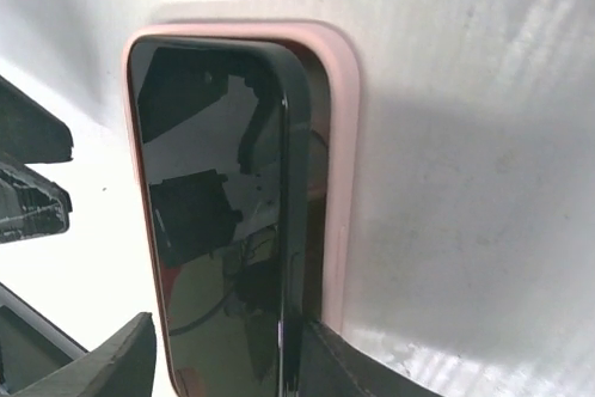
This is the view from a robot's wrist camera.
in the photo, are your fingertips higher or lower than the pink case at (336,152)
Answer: lower
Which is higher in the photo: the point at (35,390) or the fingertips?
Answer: the fingertips
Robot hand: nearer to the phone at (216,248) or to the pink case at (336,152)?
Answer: phone
